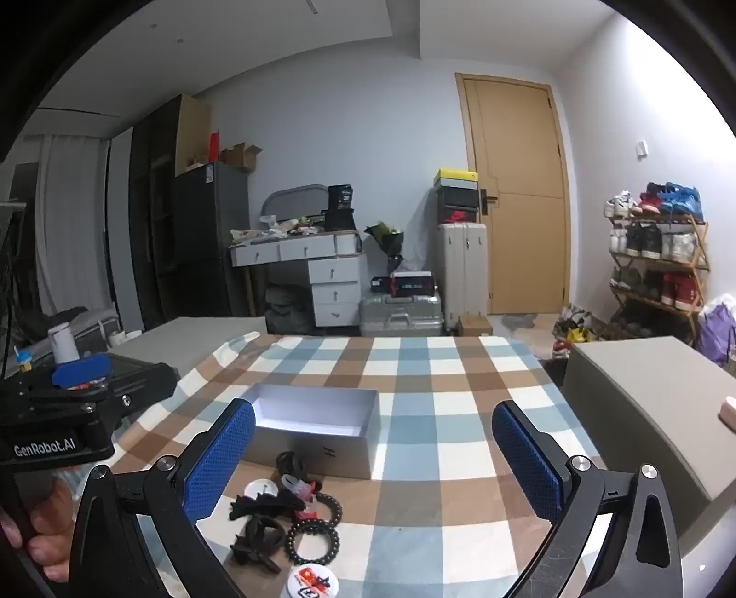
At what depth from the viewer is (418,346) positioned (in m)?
0.644

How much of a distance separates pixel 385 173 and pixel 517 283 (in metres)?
1.393

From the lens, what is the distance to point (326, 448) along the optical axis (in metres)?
0.271

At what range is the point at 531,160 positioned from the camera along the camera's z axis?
181.7cm

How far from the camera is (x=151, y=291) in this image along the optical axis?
2110 millimetres

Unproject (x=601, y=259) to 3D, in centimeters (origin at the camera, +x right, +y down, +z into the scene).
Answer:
(170.1, -45.2, 159.5)

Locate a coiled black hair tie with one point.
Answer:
[290, 460]

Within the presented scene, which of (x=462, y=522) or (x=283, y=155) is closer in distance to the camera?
(x=462, y=522)

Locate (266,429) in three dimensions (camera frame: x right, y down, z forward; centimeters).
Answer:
(-11.9, 11.9, 27.7)

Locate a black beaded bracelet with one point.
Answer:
[313, 538]

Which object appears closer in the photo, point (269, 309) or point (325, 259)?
point (325, 259)

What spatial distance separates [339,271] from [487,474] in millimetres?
1674

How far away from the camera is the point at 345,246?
1.802 m

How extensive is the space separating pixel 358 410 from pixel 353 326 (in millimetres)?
1604

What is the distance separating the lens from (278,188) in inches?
83.60

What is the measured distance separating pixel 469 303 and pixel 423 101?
1.682 meters

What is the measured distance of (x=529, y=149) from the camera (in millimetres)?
1787

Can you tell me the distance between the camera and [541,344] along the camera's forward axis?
1.565 meters
